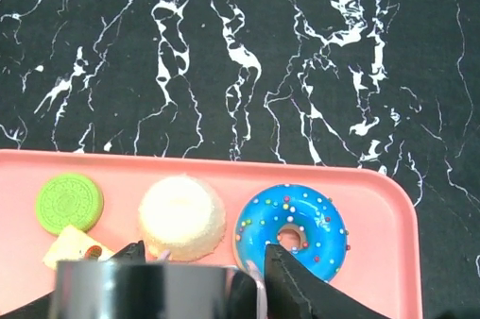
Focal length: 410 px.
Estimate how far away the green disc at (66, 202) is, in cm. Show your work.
Physical size ≈ 4.5 cm
Edge pixels: (36, 207), (102, 198)
Size in the image = sqrt((102 - 36)^2 + (207 - 198)^2) = 67 px
Distance from the camera = focal length * physical size / size in the image = 410 * 4.5 / 67 = 27.5 cm
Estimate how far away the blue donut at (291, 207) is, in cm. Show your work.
Physical size ≈ 6.4 cm
Edge pixels: (237, 223), (345, 237)
Size in the image = sqrt((345 - 237)^2 + (237 - 223)^2) = 109 px
Distance from the camera = focal length * physical size / size in the image = 410 * 6.4 / 109 = 24.1 cm
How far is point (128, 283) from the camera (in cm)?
6.8
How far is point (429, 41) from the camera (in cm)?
30.8
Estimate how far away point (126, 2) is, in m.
0.331
